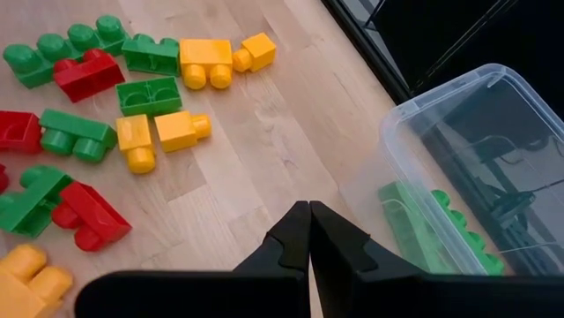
Distance of the point at column 408, row 98 from the lens in inches? Format: JSON
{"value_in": 16.4}
Guess how far the point at column 156, row 110 is from the lens. In inches, please. Format: JSON
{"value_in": 12.5}
Given the point at column 129, row 268 and the point at column 212, row 116, return the one closer to the camera. Format: JSON
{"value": "point at column 129, row 268"}
As seen in the photo, which lies farther from the camera: the point at column 422, row 87 or the point at column 191, row 163? Format: JSON
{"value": "point at column 422, row 87"}
distance from camera to the point at column 186, row 91 in inches? Format: JSON
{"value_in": 14.3}
So how far is the point at column 212, row 116 from the point at column 156, row 110 in inches? Format: JSON
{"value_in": 2.7}
